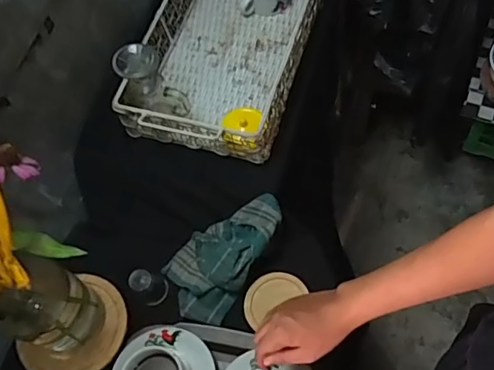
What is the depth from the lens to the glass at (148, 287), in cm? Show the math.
Opposite edges: (128, 287), (169, 287)
Real span parallel to the image plane ≈ 6.1 cm
Span in the image = 169 - 128 = 41 px
Focal length ≈ 500 px
Distance from the camera = focal length * real span / span in the image = 500 * 6.1 / 41 = 74.4 cm
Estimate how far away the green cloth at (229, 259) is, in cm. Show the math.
Opposite edges: (266, 194), (192, 322)
Real span parallel to the image plane ≈ 22.7 cm
Span in the image = sqrt((266 - 192)^2 + (322 - 194)^2) = 148 px
Distance from the camera = focal length * real span / span in the image = 500 * 22.7 / 148 = 76.7 cm
